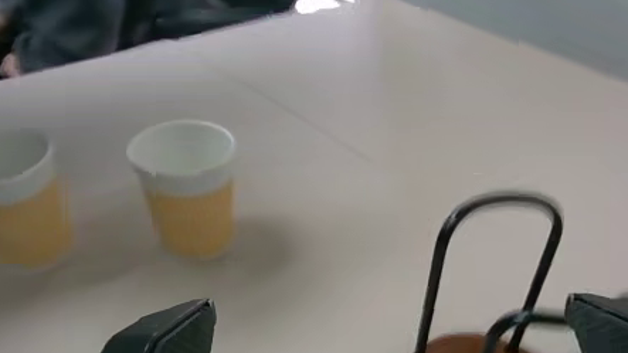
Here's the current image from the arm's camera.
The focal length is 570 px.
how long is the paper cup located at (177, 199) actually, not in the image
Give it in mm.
95 millimeters

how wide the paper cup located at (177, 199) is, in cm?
5.9 centimeters

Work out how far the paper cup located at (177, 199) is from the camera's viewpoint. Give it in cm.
37.6 centimeters

